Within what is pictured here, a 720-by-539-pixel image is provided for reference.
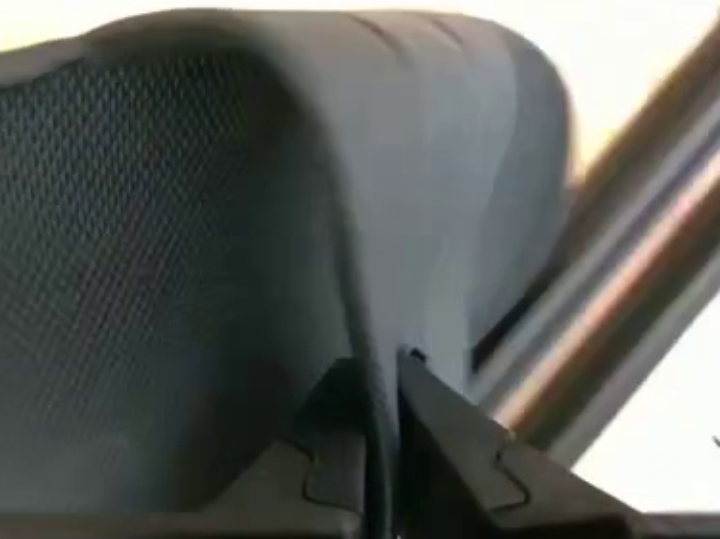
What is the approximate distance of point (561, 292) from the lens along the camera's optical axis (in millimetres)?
219

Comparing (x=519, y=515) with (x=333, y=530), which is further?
(x=519, y=515)

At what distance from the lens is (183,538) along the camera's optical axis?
0.033 m

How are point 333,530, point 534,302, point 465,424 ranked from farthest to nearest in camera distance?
1. point 534,302
2. point 465,424
3. point 333,530

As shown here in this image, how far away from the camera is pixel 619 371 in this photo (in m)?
0.236

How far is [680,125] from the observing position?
0.222 meters

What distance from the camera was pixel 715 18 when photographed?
8.90 inches

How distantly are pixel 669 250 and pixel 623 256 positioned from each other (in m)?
0.023

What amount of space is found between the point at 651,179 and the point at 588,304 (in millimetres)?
48

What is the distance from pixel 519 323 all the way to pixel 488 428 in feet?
0.481

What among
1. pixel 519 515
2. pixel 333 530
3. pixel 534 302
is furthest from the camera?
pixel 534 302

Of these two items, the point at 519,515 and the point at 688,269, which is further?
the point at 688,269

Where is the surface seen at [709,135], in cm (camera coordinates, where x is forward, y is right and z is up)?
(22.5, 12.1, 4.7)

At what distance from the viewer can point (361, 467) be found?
0.220 ft

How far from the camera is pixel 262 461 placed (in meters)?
0.066

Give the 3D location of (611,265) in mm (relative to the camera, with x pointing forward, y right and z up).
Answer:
(223, 87, 1)

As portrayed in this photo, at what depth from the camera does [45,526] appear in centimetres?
3.3

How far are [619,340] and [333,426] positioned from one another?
0.617 feet

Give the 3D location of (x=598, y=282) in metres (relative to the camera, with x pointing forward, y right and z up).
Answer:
(0.223, 0.082, -0.005)

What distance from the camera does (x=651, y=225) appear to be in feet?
0.742

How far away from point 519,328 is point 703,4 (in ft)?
0.422

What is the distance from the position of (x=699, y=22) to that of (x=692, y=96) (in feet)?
0.085
